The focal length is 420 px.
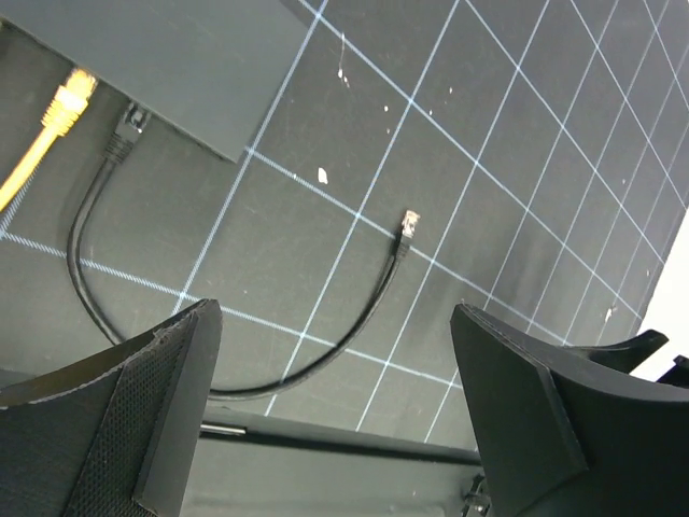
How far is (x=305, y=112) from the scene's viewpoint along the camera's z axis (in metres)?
0.30

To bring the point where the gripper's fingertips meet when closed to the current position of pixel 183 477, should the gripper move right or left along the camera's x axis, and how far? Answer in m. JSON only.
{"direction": "left", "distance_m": 0.041}

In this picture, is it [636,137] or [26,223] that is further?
[636,137]

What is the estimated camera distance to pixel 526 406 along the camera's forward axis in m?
0.09

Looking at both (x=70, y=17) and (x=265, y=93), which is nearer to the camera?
(x=70, y=17)

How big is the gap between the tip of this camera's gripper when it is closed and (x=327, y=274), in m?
0.20

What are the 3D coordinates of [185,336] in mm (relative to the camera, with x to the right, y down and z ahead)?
(-44, 21, 116)

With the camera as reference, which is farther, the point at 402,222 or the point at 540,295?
the point at 540,295

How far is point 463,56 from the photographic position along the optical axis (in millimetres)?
379

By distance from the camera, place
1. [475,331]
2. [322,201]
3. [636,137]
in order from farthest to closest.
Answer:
[636,137]
[322,201]
[475,331]

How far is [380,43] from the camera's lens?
1.076ft

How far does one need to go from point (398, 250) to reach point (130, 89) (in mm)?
239

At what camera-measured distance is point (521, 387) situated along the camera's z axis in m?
0.09

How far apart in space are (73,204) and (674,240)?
91.4cm

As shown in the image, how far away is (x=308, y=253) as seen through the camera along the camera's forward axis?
0.33m

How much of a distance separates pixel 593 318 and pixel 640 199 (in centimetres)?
19.6

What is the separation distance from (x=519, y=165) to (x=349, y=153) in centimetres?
22.5

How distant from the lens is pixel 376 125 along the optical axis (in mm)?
342

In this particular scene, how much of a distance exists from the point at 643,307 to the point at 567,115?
446mm

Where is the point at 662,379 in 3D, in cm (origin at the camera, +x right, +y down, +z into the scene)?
(29.3, 11.0, 38.7)

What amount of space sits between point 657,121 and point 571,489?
2.409 feet

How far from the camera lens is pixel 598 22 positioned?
1.593ft

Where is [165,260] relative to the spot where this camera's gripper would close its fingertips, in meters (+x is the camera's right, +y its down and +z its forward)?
(-0.113, -0.019, 0.123)

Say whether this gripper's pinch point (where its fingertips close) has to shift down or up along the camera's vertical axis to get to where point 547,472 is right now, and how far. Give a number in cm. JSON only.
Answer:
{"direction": "down", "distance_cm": 2.4}

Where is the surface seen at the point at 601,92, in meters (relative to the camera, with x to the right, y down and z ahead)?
(0.318, -0.210, 0.520)

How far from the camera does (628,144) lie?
58.8cm

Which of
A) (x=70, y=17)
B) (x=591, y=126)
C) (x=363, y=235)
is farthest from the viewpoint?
(x=591, y=126)
